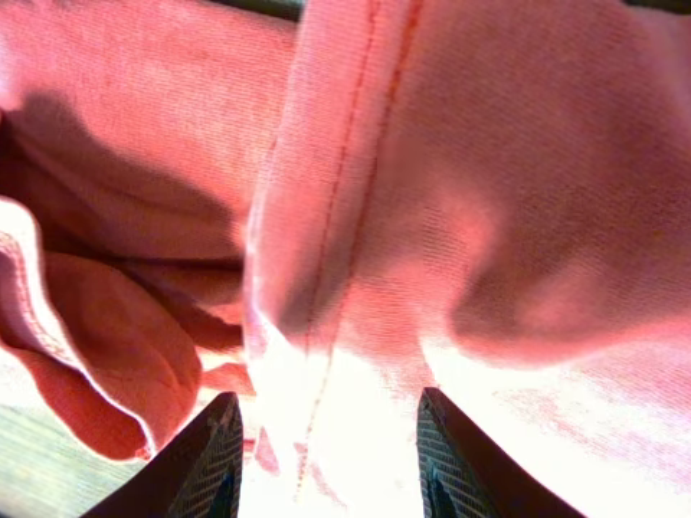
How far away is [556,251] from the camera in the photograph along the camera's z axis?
0.099 m

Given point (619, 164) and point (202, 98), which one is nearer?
point (619, 164)

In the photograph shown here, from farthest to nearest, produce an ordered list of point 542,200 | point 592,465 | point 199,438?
1. point 592,465
2. point 542,200
3. point 199,438

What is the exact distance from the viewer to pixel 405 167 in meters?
0.094

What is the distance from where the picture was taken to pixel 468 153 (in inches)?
3.64

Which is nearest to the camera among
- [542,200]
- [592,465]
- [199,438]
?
[199,438]

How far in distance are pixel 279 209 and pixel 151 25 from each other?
56 millimetres

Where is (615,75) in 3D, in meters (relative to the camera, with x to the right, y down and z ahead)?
(0.049, -0.033, 0.085)

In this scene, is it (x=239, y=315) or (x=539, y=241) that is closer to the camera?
(x=539, y=241)

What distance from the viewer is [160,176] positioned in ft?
0.410

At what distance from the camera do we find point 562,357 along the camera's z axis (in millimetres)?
108

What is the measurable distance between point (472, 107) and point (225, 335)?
0.094 m

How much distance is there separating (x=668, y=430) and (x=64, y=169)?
0.570 feet

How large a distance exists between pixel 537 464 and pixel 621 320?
0.055m

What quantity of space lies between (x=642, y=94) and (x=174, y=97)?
3.97 inches

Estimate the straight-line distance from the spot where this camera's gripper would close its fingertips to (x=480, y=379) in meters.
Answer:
0.046

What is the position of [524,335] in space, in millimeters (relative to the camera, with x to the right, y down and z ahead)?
(40, 17, 107)

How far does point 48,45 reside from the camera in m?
0.115

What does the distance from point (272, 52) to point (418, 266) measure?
5.9 cm

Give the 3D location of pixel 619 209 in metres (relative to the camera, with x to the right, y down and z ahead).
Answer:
(0.054, -0.010, 0.094)

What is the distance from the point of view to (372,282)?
0.347ft

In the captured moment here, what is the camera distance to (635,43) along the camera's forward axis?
8.3 cm

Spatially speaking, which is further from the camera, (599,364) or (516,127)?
(599,364)

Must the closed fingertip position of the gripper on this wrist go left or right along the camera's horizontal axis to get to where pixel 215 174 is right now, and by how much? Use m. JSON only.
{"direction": "left", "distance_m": 0.030}

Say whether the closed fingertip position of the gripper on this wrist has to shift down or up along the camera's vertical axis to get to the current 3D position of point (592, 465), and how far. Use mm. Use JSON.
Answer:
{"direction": "down", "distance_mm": 21}

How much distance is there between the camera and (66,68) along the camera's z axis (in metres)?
0.117

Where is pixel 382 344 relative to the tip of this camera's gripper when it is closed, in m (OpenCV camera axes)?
(0.013, -0.013, 0.020)
